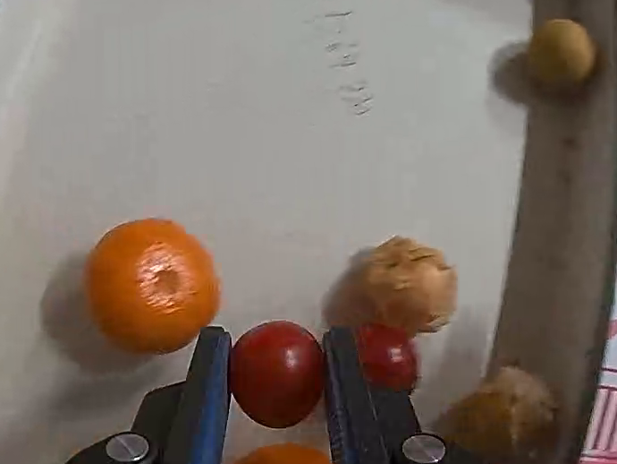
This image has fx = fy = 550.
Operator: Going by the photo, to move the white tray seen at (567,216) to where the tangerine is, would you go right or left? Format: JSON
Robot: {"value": "left"}
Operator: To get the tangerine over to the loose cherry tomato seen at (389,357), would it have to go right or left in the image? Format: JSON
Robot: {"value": "right"}
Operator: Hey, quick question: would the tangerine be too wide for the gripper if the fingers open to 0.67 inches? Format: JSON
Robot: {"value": true}
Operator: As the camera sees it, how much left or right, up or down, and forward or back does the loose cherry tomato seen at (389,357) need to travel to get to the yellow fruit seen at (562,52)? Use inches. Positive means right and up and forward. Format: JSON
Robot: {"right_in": 2.6, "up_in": 3.8, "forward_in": 0.7}
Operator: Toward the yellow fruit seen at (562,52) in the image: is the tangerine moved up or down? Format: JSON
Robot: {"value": "up"}
